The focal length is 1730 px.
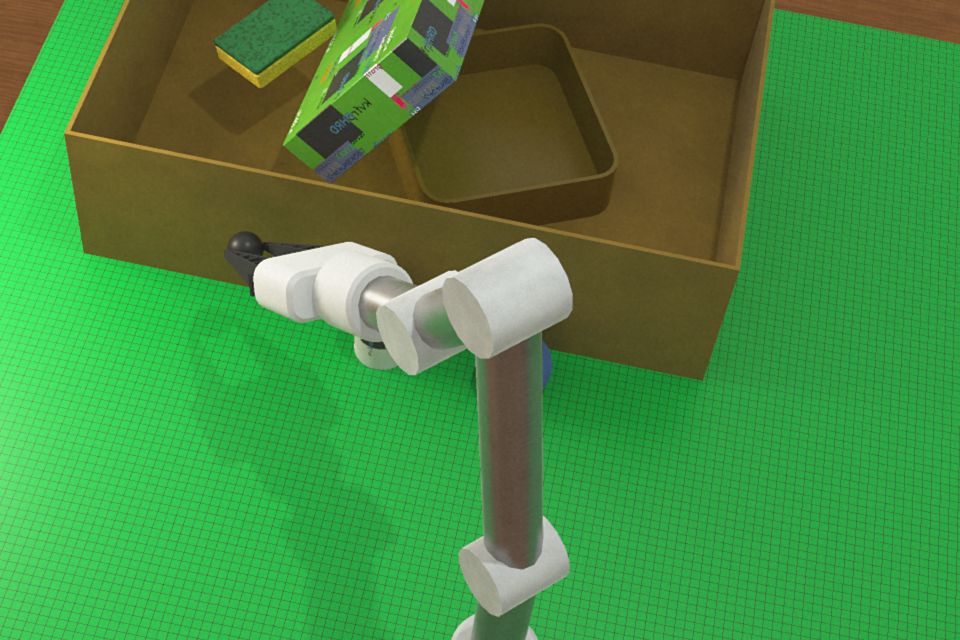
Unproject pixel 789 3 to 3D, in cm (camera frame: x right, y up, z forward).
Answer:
(52.6, 53.8, 294.8)

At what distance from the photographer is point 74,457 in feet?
4.99

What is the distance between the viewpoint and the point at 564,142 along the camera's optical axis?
1781 millimetres

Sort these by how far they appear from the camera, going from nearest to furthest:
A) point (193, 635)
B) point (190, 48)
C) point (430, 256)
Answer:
point (193, 635), point (430, 256), point (190, 48)

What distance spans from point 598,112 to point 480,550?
61.2cm

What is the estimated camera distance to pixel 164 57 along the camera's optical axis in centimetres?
178.6

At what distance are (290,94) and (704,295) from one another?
1.707 feet

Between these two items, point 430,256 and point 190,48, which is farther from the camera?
point 190,48

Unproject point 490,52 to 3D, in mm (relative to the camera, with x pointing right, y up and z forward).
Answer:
(11, 279, 1809)

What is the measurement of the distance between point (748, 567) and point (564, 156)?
484 millimetres

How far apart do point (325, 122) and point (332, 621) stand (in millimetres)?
440

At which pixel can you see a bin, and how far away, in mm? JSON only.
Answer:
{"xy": [511, 134], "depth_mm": 1781}

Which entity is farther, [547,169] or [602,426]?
[547,169]

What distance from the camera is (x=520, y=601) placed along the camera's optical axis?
127.1 centimetres

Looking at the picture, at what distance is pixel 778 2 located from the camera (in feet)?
9.67

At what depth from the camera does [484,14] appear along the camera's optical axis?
1.85 meters

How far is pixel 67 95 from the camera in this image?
1770 mm

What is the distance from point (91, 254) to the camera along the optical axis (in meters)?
1.65
